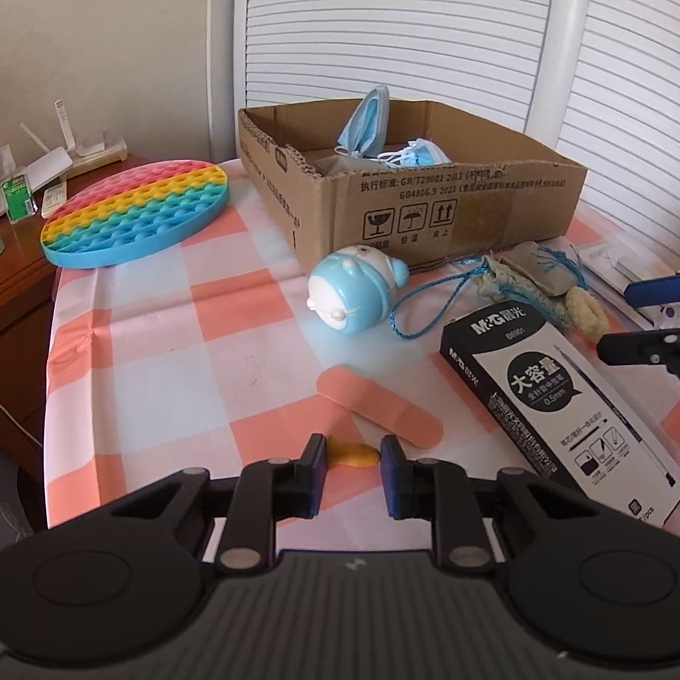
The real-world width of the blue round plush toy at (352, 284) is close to 4.4 cm.
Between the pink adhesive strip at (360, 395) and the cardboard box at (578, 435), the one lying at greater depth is the pink adhesive strip.
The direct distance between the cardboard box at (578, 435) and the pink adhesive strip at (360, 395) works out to 10.9 cm.
